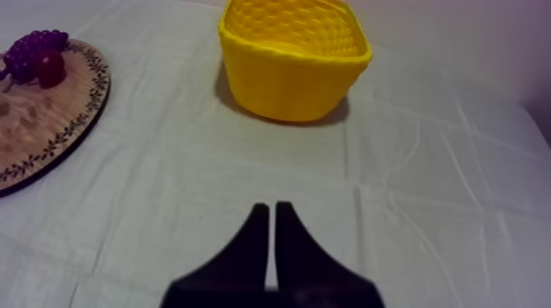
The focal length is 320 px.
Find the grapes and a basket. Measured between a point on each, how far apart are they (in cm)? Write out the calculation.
Grapes: at (34, 46), depth ~ 32.5 cm
Basket: at (291, 73), depth ~ 32.5 cm
Gap in the image plane ~ 36.5 cm
Depth gap = 32.5 - 32.5 = 0.0 cm
Total distance = sqrt(gap in the image plane**2 + depth gap**2) = sqrt(36.5**2 + 0.0**2) = 36.5 cm
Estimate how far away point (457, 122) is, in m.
0.506
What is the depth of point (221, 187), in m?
0.312
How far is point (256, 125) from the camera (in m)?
0.381
